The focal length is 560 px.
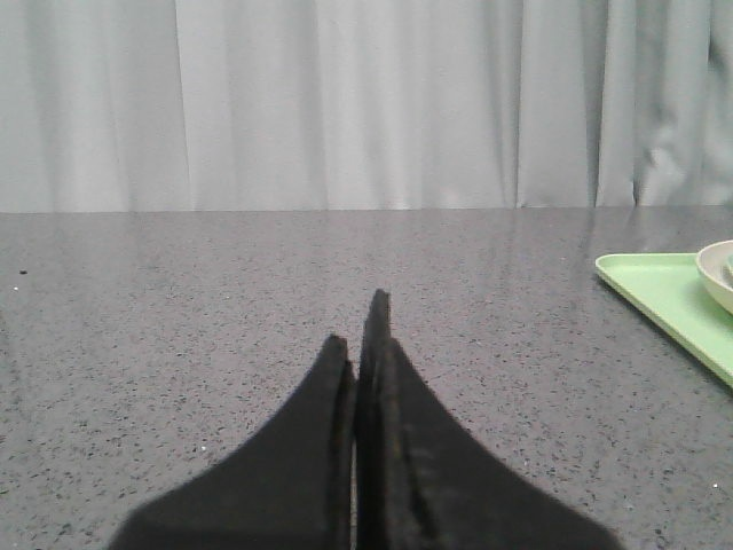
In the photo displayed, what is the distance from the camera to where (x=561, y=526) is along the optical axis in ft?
0.187

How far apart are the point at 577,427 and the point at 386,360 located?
0.223m

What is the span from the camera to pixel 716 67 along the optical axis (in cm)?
73.5

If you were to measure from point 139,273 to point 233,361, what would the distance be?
0.211m

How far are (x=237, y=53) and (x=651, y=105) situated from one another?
541mm

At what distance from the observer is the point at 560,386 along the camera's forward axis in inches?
12.73

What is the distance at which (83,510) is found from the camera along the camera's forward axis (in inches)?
9.22

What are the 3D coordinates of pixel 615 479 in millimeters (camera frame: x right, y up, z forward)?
(109, -101, 249)

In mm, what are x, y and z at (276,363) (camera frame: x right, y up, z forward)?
(-57, -72, 352)

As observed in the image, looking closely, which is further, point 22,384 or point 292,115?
point 292,115

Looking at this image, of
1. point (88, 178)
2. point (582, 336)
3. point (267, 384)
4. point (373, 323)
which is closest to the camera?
point (373, 323)

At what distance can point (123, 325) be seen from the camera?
0.409 m

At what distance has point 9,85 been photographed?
0.699 meters

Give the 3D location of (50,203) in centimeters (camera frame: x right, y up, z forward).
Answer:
(-42.0, 6.1, 75.2)

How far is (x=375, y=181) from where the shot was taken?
2.474 feet

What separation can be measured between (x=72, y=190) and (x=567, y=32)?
0.665m

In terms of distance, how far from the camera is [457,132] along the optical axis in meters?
0.735

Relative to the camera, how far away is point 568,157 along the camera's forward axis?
2.452 ft

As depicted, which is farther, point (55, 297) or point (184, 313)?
point (55, 297)

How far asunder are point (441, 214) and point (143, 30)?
1.407ft

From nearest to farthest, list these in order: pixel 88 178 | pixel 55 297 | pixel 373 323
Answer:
pixel 373 323 → pixel 55 297 → pixel 88 178

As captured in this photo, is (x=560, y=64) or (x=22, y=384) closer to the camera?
(x=22, y=384)
